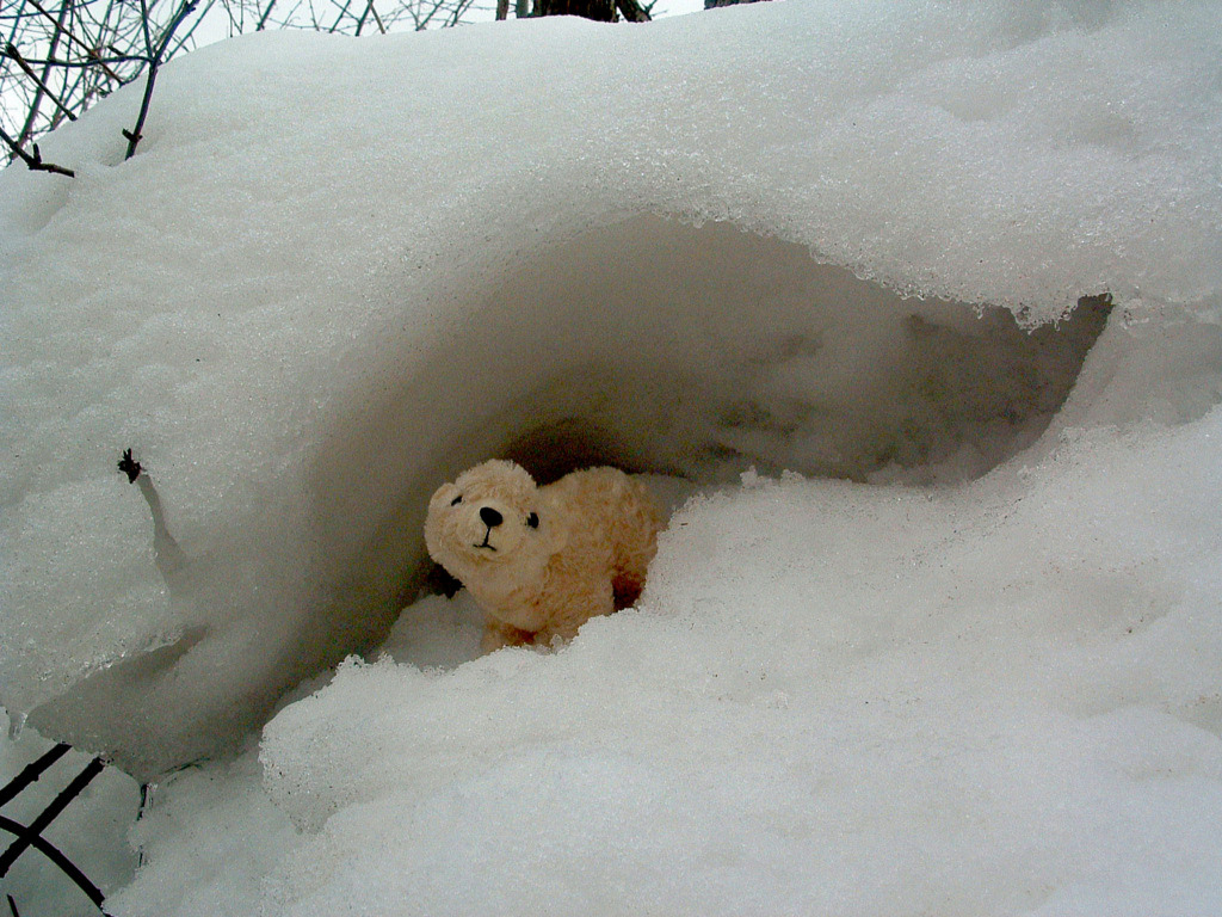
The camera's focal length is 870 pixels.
1. Judging by the image, how wide do you think the plush bear at pixel (544, 548) is in meters?
Maybe 0.109 m.
